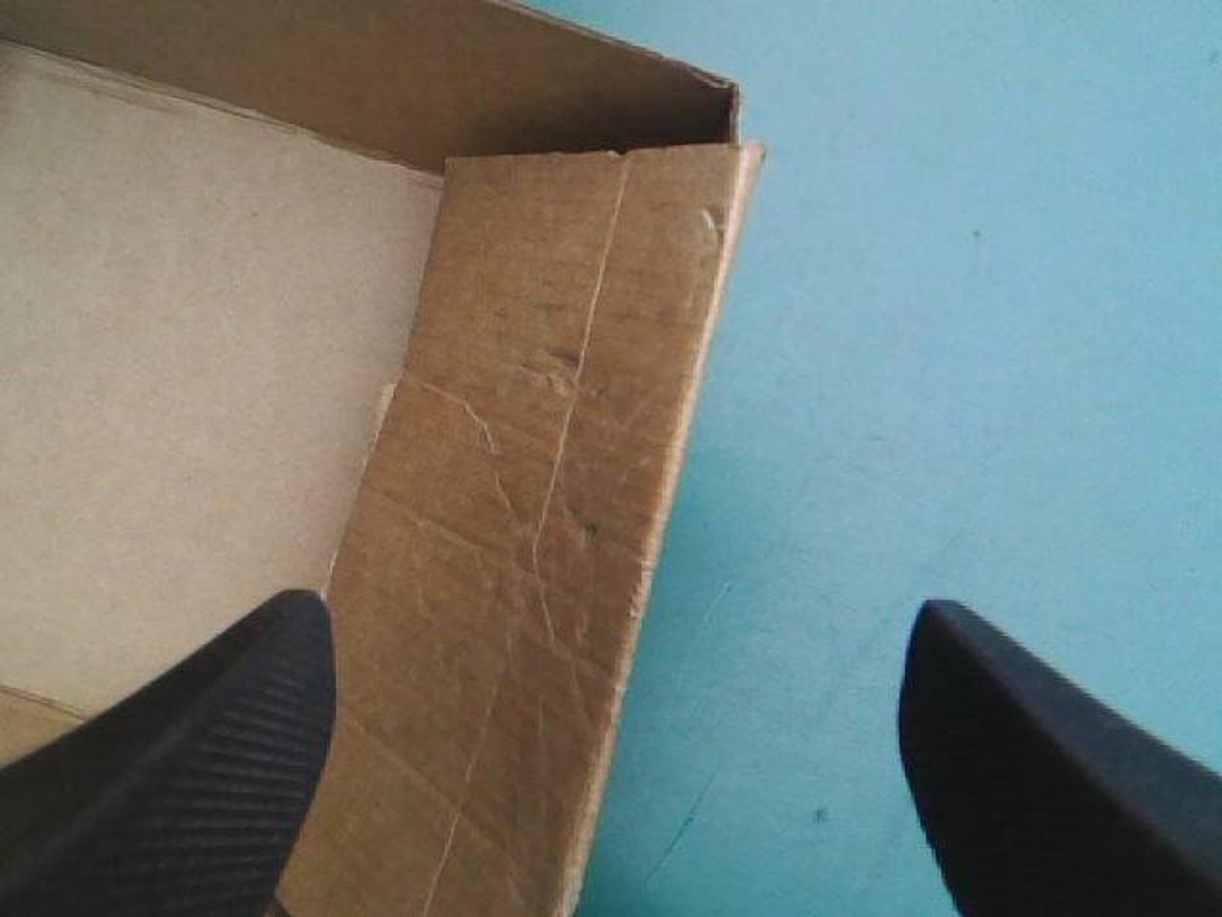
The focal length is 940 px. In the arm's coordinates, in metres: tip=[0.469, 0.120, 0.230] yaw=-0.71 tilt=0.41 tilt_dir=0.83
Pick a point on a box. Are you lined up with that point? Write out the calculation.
Box: at (270, 199)
Going straight down, the gripper lands at: (614, 624)
Error right in the image ≈ -0.095 m
Error up in the image ≈ 0.097 m
Image right, in the arm's axes = (cos(yaw), sin(yaw)) = (cos(-0.71), sin(-0.71)) = (0.758, -0.652)
Image up, in the arm's axes = (-sin(yaw), cos(yaw)) = (0.652, 0.758)
Move = error right × image right + error up × image up = -0.095 × (0.758, -0.652) + 0.097 × (0.652, 0.758) = (-0.009, 0.135) m
Target = tip + move = (0.469, 0.120) + (-0.009, 0.135) = (0.460, 0.255) m
Distance to move = √((-0.009)² + 0.135²) = 0.135 m
Lined up (within 0.02 m)? 0.135 ≥ 0.02, so no
